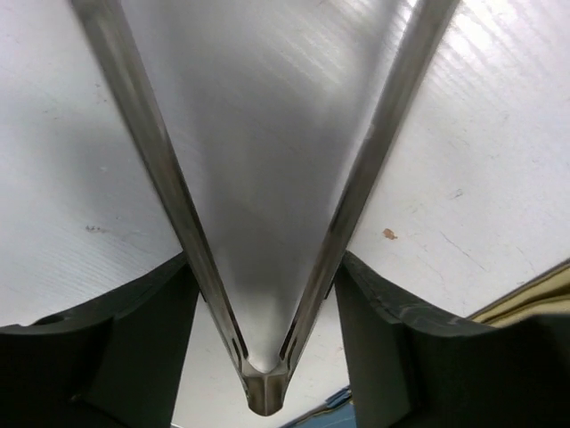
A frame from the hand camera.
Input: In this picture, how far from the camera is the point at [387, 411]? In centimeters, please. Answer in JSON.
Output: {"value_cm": 8}
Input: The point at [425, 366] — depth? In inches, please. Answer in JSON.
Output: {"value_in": 2}
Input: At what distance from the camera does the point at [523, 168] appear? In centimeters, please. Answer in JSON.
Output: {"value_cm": 12}
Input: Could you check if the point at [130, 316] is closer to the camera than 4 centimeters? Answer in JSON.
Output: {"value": false}
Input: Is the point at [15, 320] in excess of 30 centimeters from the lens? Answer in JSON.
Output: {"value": false}
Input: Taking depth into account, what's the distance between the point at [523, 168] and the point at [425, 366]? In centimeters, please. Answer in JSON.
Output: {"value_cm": 10}
